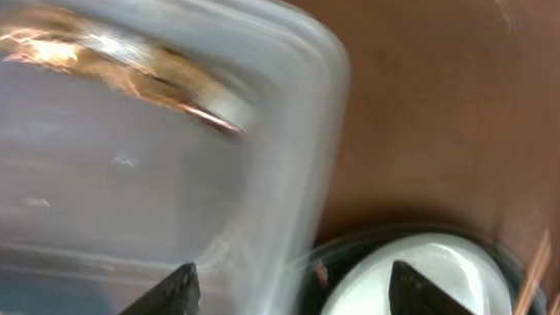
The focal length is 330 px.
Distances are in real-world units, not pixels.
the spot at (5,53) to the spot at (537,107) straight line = 16.5 inches.
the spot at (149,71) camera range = 8.5 inches.
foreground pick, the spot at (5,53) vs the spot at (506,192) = The spot at (5,53).
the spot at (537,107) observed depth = 11.7 inches.
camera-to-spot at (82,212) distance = 9.1 inches.
